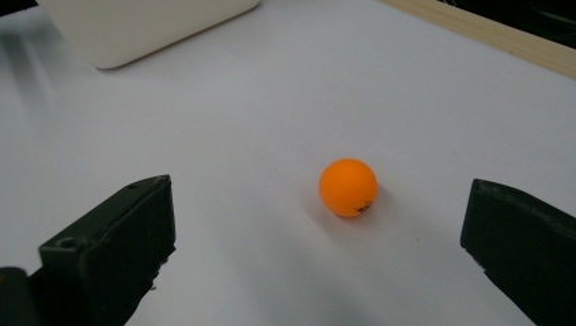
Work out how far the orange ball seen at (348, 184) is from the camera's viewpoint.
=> Roughly 19.4 cm.
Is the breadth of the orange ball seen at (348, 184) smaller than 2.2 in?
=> yes
